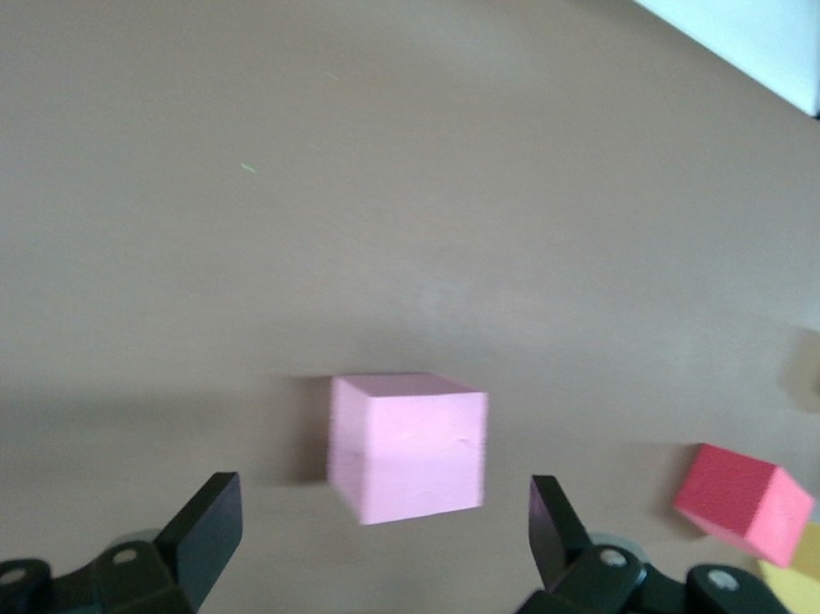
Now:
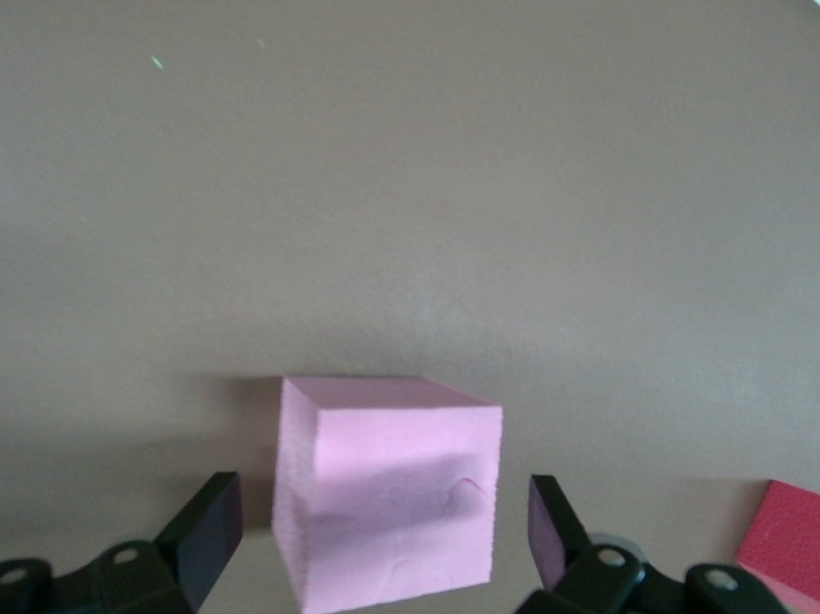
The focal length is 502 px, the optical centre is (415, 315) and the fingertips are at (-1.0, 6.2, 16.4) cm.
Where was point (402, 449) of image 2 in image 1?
[420, 422]
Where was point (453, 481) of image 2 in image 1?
[453, 441]
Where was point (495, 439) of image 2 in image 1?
[483, 414]
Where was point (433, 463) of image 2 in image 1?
[440, 430]
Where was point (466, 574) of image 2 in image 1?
[465, 500]
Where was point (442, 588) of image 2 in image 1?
[449, 509]
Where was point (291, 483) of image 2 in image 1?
[345, 446]
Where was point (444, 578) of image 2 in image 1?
[450, 503]
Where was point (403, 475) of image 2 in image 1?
[421, 438]
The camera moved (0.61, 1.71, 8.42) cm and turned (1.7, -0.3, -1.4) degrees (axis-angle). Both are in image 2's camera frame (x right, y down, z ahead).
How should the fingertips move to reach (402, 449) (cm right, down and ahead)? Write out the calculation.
Same point in image 1: (420, 422)
Lens distortion: small
With the camera's turn undone = (420, 422) rotated by (-1.7, 0.3, 1.4) degrees = (420, 438)
Disparity in x = 420 - 402 = 18 px
Pixels from centre = 420 - 415 = 5 px
Depth = (focal length × move right - pixels from centre × move ahead) / disparity = (502 × 0.61 - 5 × 8.42) / 18 = (306.22 - 42.1) / 18 = 264.12 / 18 = 14.7 cm
Right of the camera = (x - centre x) × depth / focal length = (402 - 415) × 14.7 / 502 = -0.4 cm
Down from the camera = (y - centre y) × depth / focal length = (449 - 315) × 14.7 / 502 = 3.9 cm
From the fingertips = (right, down, depth) - fingertips = (-0.4, 3.9, 14.7) - (-1.0, 6.2, 16.4) = (0.6, -2.3, -1.7) cm
Would closing now pinch that exact spot? no
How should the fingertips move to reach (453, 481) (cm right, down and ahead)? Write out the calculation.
Same point in image 1: (453, 441)
Lens distortion: small
With the camera's turn undone = (453, 441) rotated by (-1.7, 0.3, 1.4) degrees = (453, 458)
Disparity in y = 458 - 481 = -23 px
Pixels from centre = 458 - 315 = 143 px
Depth = (focal length × move down - pixels from centre × move ahead) / disparity = (502 × 1.71 - 143 × 8.42) / (-23) = (858.42 - 1204.06) / (-23) = -345.64 / (-23) = 15.0 cm
Right of the camera = (x - centre x) × depth / focal length = (453 - 415) × 15.0 / 502 = 1.1 cm
Down from the camera = (y - centre y) × depth / focal length = (481 - 315) × 15.0 / 502 = 5.0 cm
From the fingertips = (right, down, depth) - fingertips = (1.1, 5.0, 15.0) - (-1.0, 6.2, 16.4) = (2.1, -1.2, -1.4) cm
Would closing now pinch that exact spot? maybe
